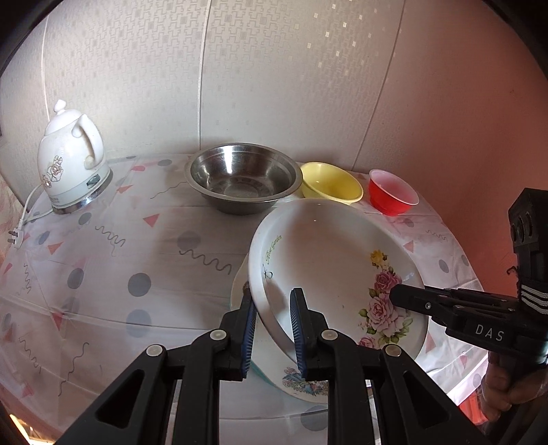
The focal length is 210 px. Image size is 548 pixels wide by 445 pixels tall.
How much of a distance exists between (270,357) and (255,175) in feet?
0.988

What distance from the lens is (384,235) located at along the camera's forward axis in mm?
179

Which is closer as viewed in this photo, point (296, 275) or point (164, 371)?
point (164, 371)

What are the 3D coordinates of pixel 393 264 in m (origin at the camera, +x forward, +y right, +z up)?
(0.172, 0.112, -0.023)

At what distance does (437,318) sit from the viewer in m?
0.108

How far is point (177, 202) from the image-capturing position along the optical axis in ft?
0.970

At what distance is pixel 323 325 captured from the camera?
85 millimetres

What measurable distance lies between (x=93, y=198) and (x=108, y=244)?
5.41 inches

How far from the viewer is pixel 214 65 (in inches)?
10.88

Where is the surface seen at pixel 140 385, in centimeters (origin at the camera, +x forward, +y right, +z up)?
(4.9, -4.6, -5.1)

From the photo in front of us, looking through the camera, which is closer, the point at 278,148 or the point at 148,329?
the point at 148,329

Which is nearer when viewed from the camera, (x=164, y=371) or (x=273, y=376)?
(x=164, y=371)

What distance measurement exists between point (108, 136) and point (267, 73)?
359 mm

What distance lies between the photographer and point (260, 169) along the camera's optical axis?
0.359m

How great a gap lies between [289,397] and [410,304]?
132 millimetres

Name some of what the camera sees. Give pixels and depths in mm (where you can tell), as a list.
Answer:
- steel bowl [243,178]: 364 mm
- kettle [70,171]
- yellow bowl [331,183]: 378 mm
- red bowl [394,191]

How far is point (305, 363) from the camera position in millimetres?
67

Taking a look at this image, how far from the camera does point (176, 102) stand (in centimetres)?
31.4
